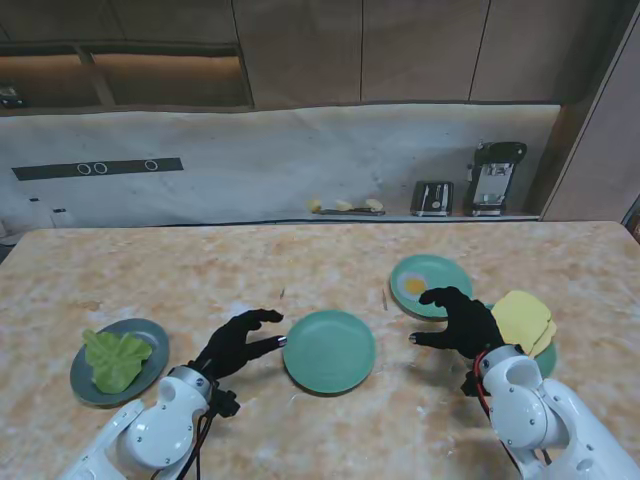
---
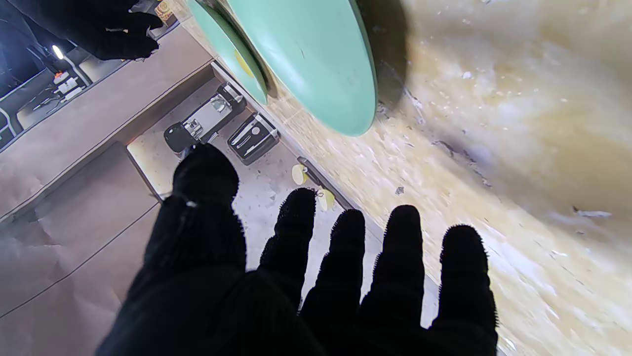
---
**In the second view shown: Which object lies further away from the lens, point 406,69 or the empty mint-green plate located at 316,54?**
The empty mint-green plate located at 316,54

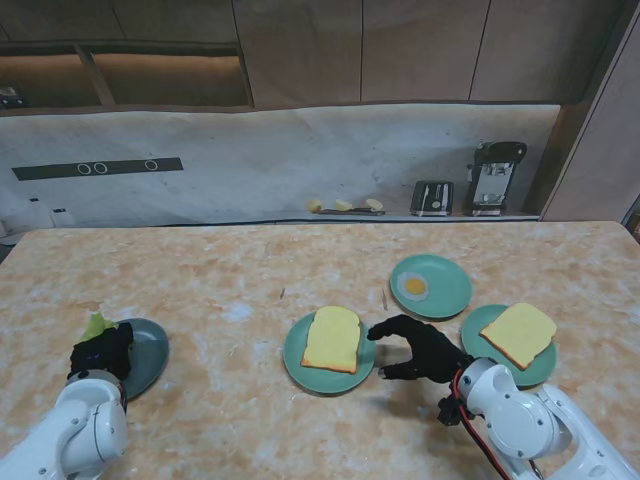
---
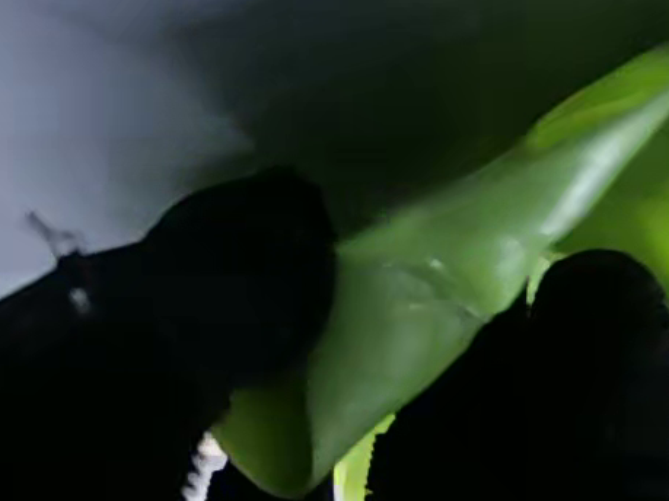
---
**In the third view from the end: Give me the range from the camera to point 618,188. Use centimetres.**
Approx. 9.6 centimeters

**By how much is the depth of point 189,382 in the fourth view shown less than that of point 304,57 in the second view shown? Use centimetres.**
15.1 centimeters

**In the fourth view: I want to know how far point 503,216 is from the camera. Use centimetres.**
Approx. 9.4 centimeters

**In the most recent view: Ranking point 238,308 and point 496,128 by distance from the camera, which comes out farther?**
Point 496,128

